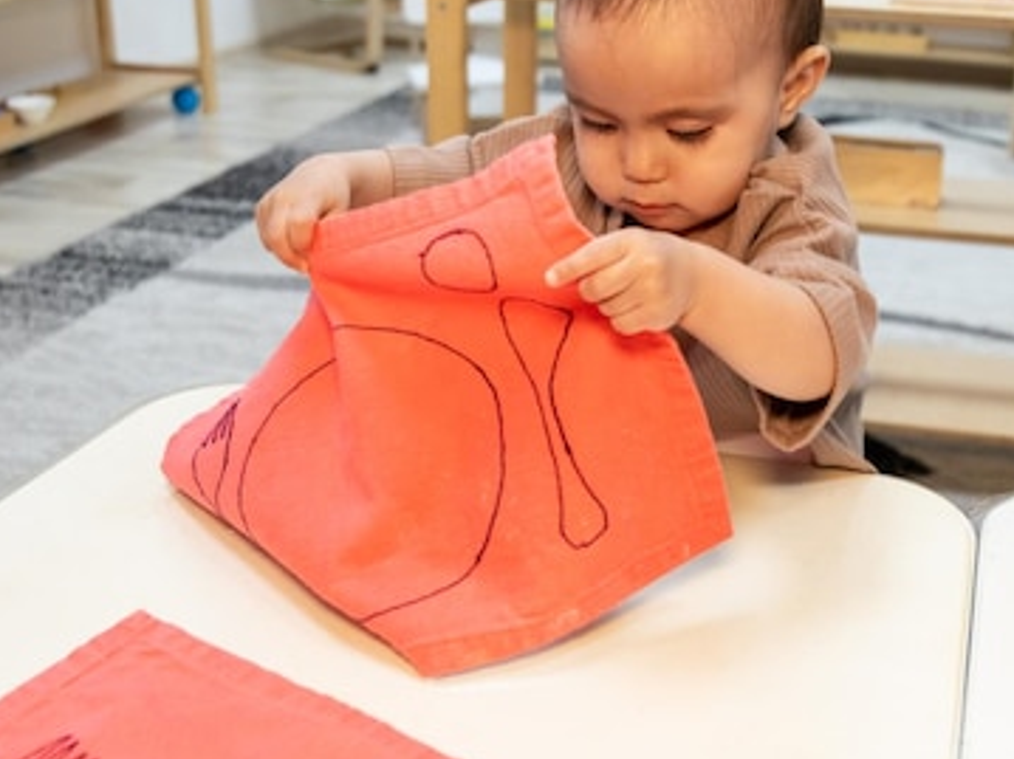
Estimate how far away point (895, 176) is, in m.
2.049
